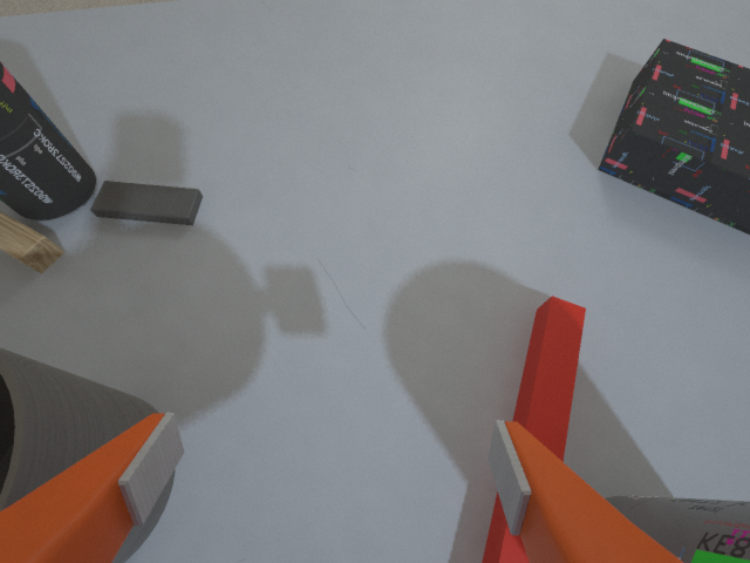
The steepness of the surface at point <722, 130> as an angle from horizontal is 0 degrees.
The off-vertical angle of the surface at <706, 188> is 0 degrees.
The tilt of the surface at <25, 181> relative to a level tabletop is 90 degrees.
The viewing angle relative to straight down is 27 degrees.
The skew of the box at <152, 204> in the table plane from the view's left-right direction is 4 degrees.
